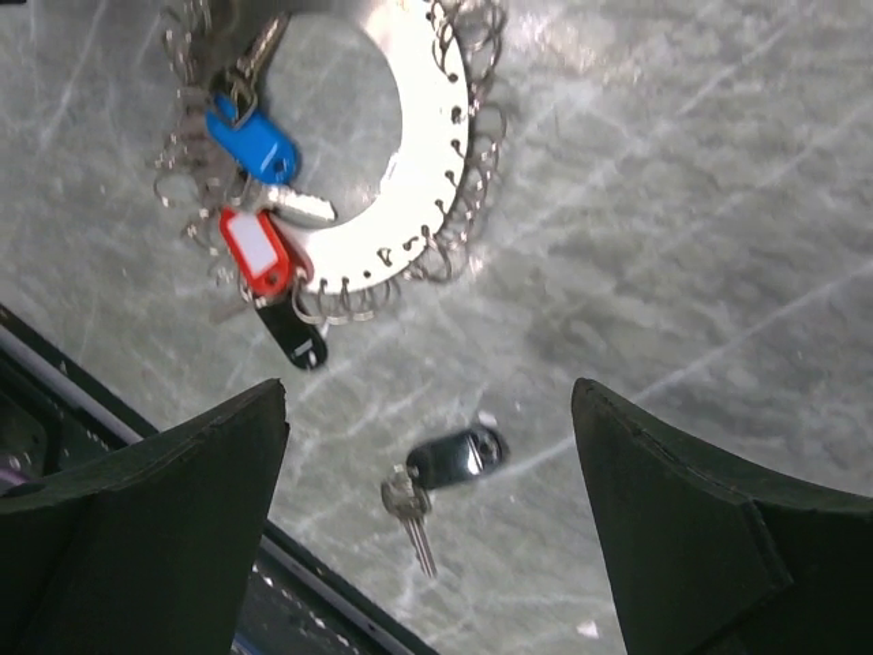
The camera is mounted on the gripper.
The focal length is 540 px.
the black key at x=293, y=339 left-right relation to gripper - left
